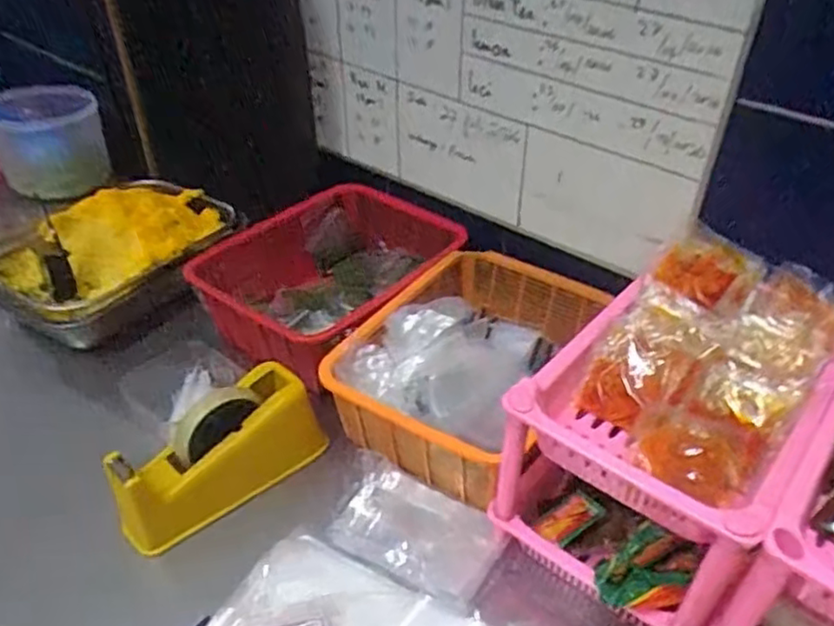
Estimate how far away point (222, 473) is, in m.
0.59
